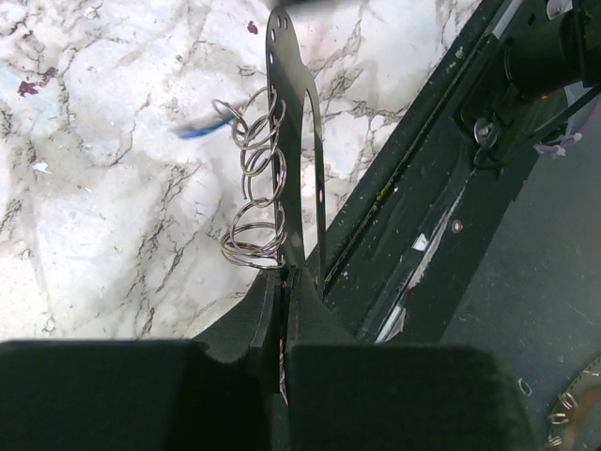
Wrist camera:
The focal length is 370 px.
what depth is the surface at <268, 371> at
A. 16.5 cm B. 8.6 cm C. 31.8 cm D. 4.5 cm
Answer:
B. 8.6 cm
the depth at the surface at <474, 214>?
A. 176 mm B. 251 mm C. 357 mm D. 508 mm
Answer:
C. 357 mm
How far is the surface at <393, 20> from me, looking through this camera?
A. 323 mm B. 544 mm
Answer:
A. 323 mm
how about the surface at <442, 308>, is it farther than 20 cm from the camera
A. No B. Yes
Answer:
B. Yes
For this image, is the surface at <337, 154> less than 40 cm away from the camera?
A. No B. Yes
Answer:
B. Yes
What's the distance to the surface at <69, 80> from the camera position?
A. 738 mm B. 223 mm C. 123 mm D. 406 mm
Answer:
B. 223 mm
